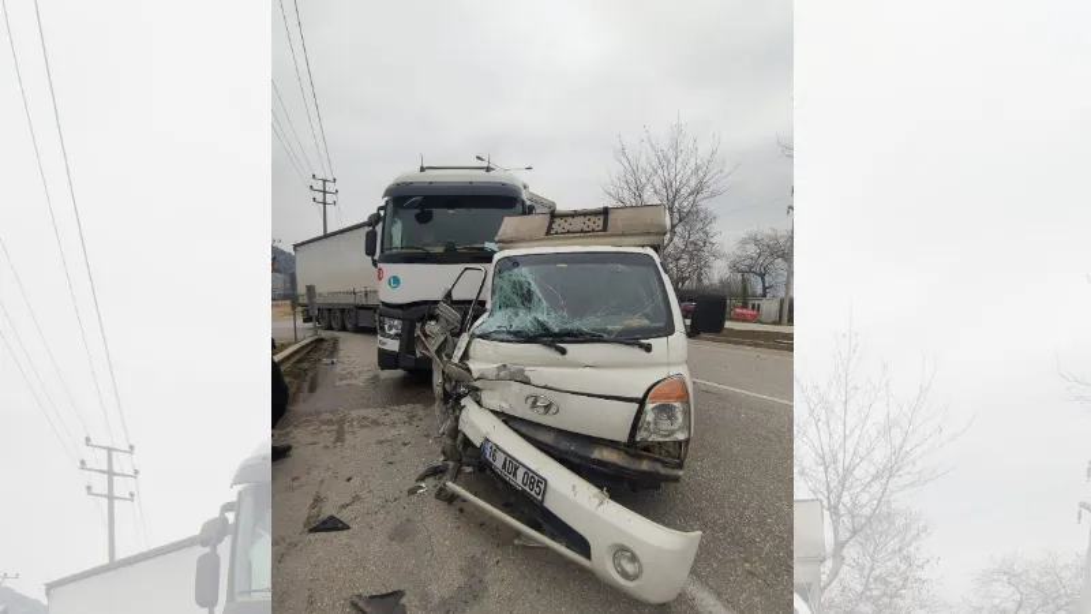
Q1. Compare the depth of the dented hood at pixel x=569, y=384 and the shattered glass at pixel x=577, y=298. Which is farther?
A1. the shattered glass

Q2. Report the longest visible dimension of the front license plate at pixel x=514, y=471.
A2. 0.5 m

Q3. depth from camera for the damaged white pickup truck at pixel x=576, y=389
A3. 3.1 m

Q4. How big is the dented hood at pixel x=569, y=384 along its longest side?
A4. 1.3 m

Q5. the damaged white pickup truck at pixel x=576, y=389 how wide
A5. 2.0 m

